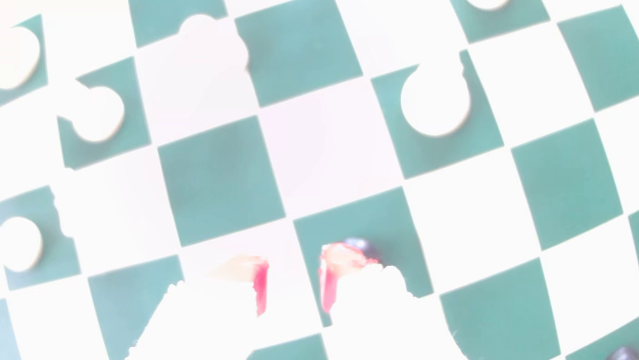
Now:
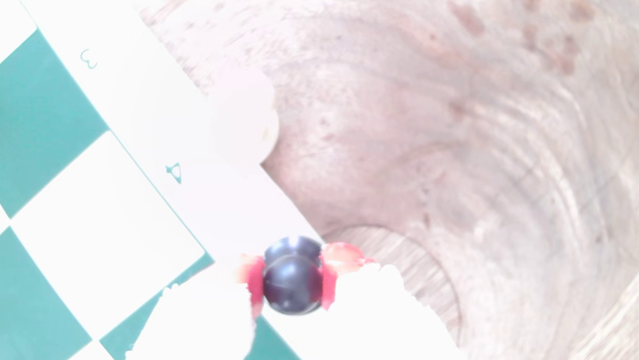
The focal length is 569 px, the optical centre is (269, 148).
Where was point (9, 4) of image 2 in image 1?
out of view
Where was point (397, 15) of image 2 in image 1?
out of view
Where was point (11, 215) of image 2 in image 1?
[596, 110]
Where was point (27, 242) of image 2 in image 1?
[603, 132]
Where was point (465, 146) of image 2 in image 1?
out of view
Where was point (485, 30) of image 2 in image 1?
out of view
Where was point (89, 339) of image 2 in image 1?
[621, 213]
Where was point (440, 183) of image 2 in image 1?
out of view
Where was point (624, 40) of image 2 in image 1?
out of view
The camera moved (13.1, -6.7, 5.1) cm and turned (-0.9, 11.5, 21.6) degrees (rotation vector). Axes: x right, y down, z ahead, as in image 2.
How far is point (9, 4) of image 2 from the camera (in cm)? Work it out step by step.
Match in image 1: out of view, so can't triangulate
Depth by eye ≈ 13.7 cm
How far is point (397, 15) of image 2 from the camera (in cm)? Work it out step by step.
Match in image 1: out of view, so can't triangulate
Depth by eye ≈ 13.5 cm
